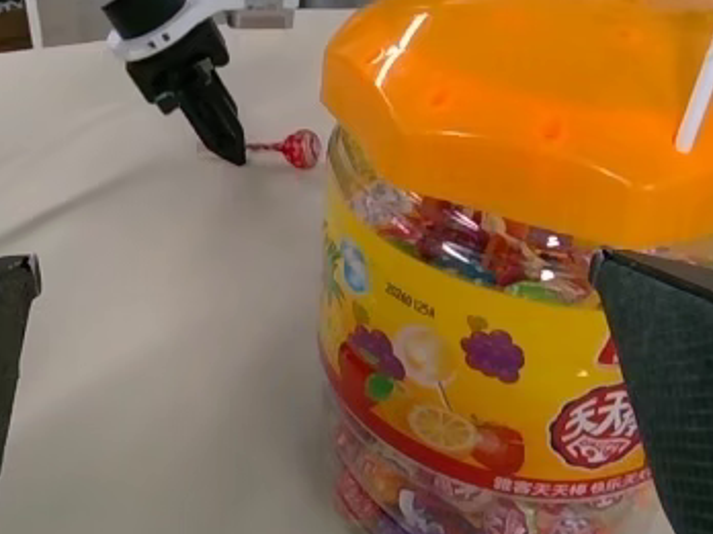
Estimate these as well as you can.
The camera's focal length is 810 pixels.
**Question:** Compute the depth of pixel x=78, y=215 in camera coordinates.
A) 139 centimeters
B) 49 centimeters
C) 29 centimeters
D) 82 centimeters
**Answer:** B

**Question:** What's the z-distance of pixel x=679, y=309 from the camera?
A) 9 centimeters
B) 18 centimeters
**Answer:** A

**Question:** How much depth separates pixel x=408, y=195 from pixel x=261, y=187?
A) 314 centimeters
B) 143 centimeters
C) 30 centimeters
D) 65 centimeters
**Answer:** C

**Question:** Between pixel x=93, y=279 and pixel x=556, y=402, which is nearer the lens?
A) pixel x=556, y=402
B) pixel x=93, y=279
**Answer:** A

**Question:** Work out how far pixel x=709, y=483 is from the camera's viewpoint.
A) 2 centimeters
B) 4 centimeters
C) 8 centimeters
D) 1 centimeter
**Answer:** C

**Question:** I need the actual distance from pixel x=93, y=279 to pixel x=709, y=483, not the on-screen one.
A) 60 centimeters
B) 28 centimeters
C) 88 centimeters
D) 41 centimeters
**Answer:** D

